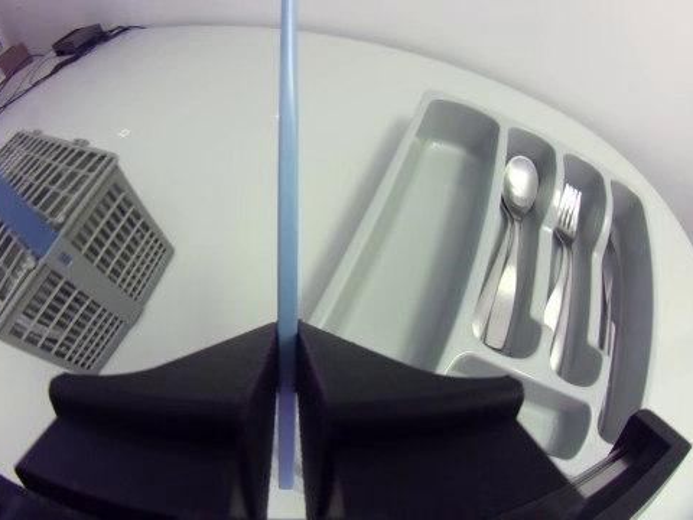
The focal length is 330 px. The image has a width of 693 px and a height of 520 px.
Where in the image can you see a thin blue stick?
(286, 172)

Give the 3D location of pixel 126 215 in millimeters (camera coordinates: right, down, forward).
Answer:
(-153, -30, 191)

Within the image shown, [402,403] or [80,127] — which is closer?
[402,403]

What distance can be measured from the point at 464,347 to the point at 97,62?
0.93 metres

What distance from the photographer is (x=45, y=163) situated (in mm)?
163

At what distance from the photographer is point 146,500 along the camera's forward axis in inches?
1.07

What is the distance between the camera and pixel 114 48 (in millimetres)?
565

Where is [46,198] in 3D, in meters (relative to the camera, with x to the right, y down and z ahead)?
(-0.194, -0.039, 0.145)

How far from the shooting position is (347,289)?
0.22 m

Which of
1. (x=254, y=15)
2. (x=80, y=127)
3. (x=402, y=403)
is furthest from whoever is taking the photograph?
(x=254, y=15)

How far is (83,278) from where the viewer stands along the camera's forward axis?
0.17 m

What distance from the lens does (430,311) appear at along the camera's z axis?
24.5cm

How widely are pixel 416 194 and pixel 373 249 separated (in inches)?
3.62

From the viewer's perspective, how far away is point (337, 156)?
0.33m

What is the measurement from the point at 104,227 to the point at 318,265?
6.50 inches

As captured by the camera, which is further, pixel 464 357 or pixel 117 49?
pixel 117 49

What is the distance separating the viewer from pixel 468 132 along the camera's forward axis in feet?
1.02

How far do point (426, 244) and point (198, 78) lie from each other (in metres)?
0.43
